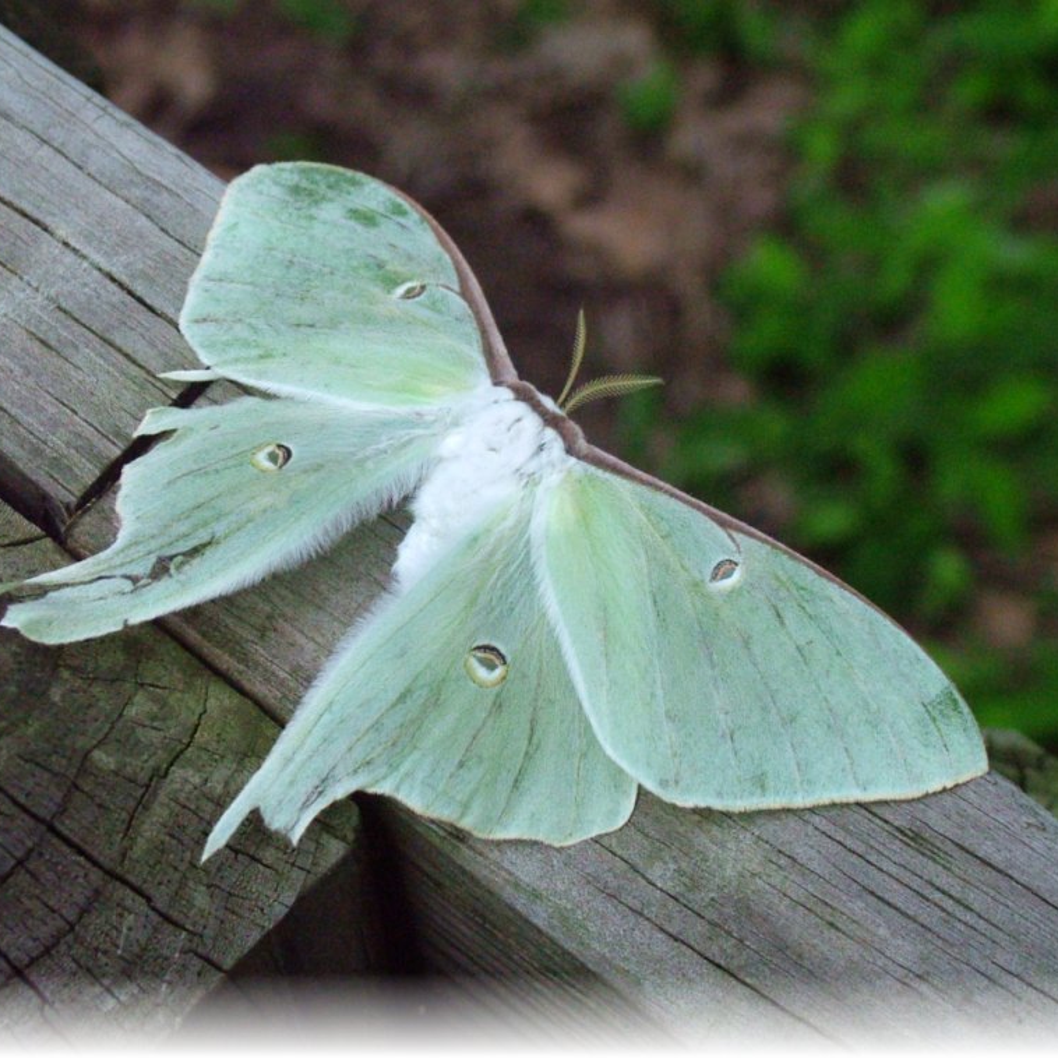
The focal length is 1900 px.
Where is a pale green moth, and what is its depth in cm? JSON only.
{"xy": [493, 557], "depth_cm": 22.7}
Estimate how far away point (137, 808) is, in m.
0.197
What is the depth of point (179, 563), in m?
0.215
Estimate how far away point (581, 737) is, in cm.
21.7
